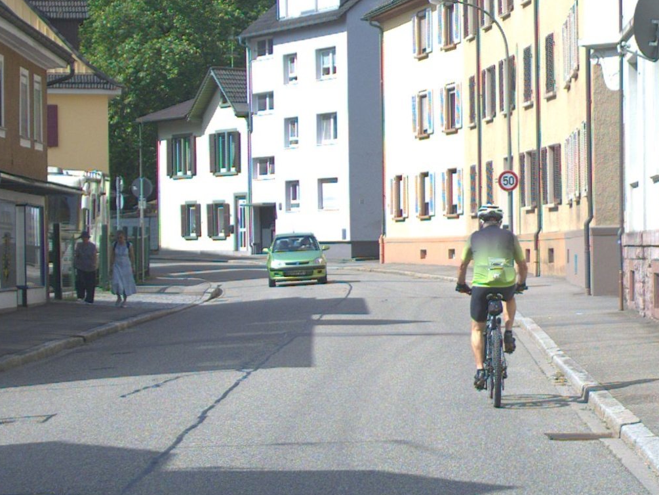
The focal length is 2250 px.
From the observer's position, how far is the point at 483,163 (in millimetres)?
74859

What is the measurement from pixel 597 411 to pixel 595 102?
1325 inches

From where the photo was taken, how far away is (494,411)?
1917 centimetres

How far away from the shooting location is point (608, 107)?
156 ft

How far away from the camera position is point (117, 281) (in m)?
48.8

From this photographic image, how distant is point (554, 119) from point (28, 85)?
21887 mm

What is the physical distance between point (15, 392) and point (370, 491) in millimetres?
11118

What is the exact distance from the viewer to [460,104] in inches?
3043

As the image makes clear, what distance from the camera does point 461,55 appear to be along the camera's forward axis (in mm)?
77034

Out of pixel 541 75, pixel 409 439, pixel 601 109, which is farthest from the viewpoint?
pixel 541 75

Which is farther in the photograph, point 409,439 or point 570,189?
point 570,189

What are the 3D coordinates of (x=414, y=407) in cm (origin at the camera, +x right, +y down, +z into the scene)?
(74, 138, 1957)

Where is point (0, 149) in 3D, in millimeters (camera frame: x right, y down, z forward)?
(-5795, -1715, 39938)

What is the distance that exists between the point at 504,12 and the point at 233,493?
188 ft

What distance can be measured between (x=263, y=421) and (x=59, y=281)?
29.2 metres

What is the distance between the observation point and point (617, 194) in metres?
45.2

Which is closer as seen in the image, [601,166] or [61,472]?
[61,472]

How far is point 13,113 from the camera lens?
41278 mm

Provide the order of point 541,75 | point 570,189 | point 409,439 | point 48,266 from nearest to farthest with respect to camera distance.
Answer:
point 409,439 < point 48,266 < point 570,189 < point 541,75

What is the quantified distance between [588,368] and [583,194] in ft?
111

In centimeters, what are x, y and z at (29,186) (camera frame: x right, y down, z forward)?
(-570, -115, 4314)

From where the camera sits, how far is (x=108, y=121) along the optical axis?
71097 mm
